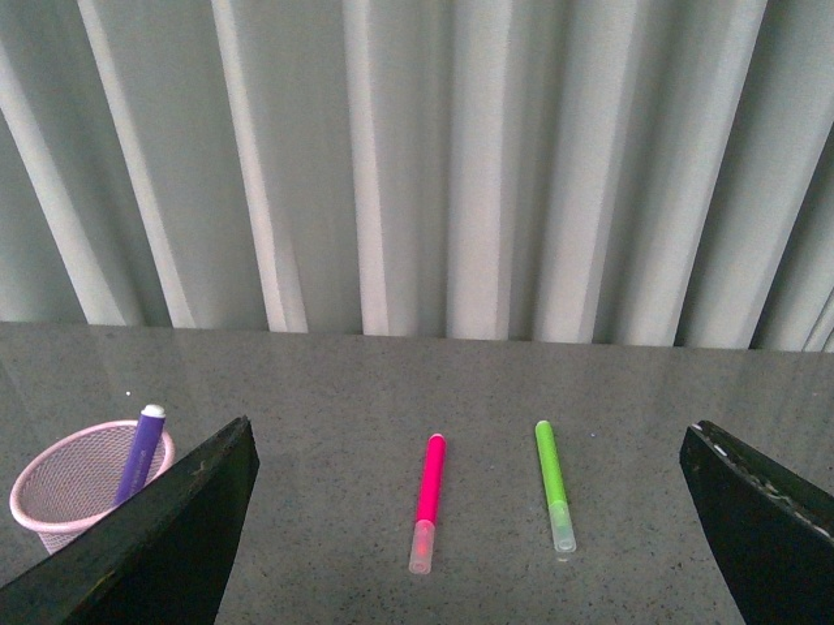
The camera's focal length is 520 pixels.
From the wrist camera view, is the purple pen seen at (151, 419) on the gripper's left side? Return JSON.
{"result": true}
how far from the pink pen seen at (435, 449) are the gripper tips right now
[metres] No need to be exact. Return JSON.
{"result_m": 0.37}
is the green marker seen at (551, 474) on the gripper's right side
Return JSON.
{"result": true}
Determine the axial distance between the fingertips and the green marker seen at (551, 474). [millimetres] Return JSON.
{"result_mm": 235}
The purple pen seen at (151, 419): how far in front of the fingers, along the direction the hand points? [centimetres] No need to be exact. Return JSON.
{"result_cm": 14}
